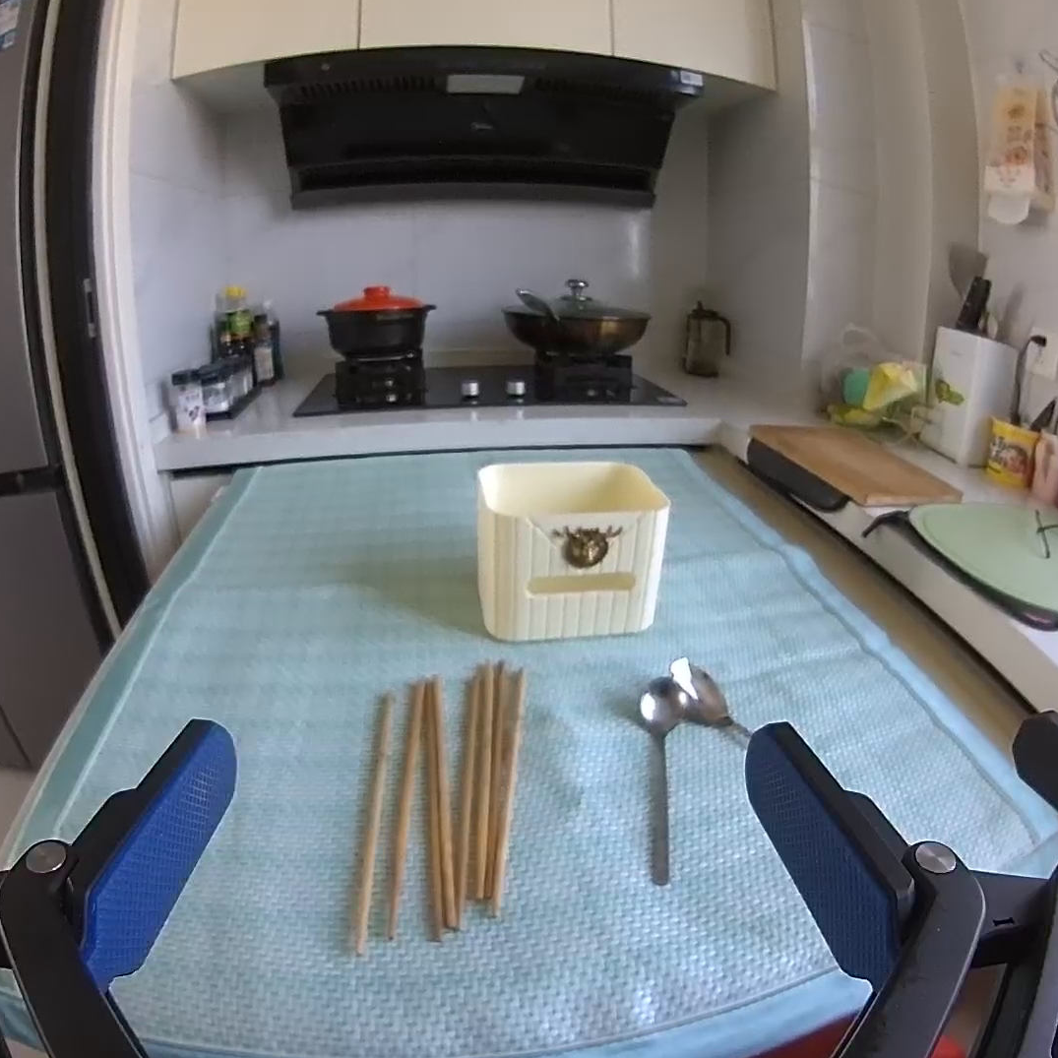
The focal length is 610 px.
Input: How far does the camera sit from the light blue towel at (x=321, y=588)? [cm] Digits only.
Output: 63.2
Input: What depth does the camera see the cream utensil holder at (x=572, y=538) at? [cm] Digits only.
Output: 49.6
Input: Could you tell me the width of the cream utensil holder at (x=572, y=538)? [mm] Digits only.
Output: 161
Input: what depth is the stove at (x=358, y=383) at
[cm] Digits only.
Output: 117.5
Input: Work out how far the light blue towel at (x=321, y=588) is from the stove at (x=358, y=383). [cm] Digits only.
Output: 66.7
